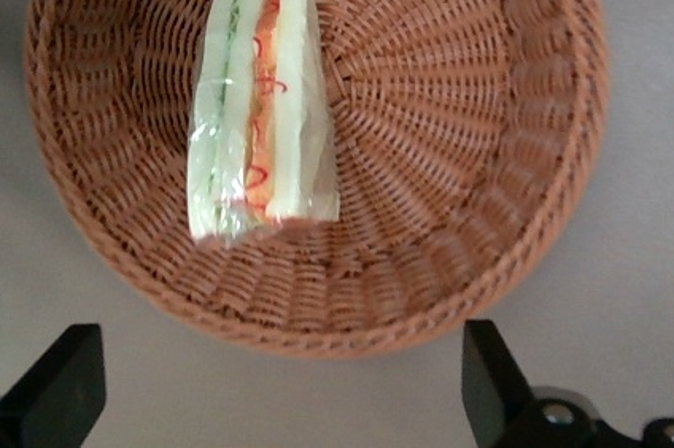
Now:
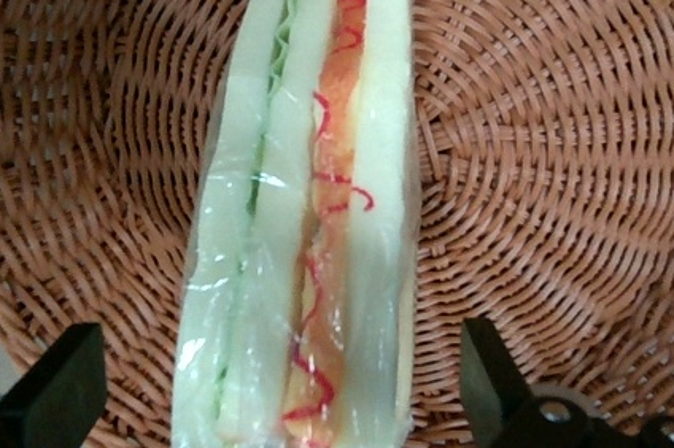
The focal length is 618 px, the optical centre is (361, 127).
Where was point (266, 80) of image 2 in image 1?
[227, 34]
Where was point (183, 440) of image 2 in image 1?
[194, 206]
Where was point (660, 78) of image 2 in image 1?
[473, 18]
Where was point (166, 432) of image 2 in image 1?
[188, 280]
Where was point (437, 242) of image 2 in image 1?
[350, 138]
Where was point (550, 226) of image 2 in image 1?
[418, 119]
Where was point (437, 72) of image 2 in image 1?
[336, 28]
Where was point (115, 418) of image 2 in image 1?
[154, 272]
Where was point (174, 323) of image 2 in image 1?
[187, 217]
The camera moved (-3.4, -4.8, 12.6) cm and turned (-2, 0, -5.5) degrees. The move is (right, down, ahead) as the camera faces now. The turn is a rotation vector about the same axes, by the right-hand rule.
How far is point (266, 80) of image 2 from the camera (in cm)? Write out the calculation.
In image 1: (227, 34)
Lens distortion: small
Corrected for the turn = (227, 34) rotated by (2, 0, 5.5) degrees = (237, -1)
Shift in y = -1 - 80 = -81 px
Pixels from centre = -1 - 127 = -128 px
Depth = (focal length * move down - pixels from centre * move ahead) / shift = (618 * (-4.8) - (-128) * 12.6) / (-81) = (-2966.4 - (-1612.8)) / (-81) = -1353.6 / (-81) = 16.7 cm
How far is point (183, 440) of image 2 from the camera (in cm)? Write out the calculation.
In image 1: (194, 206)
Lens distortion: small
Corrected for the turn = (194, 206) rotated by (2, 0, 5.5) degrees = (189, 168)
Shift in y = 168 - 440 = -272 px
Pixels from centre = 168 - 127 = 41 px
Depth = (focal length * move down - pixels from centre * move ahead) / shift = (618 * (-4.8) - 41 * 12.6) / (-272) = (-2966.4 - 516.6) / (-272) = -3483 / (-272) = 12.8 cm
